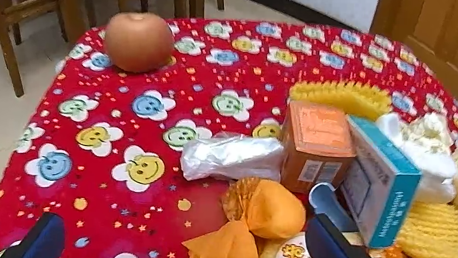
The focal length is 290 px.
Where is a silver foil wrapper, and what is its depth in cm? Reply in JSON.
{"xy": [231, 156], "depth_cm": 18.6}
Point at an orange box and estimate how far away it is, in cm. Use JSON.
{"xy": [318, 145], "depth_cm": 16.7}
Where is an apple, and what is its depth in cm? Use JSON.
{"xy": [139, 41], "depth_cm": 27.6}
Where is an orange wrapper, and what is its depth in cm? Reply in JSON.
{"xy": [256, 220], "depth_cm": 14.9}
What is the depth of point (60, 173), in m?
0.203
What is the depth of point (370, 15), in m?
1.346
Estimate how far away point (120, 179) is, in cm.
20.3
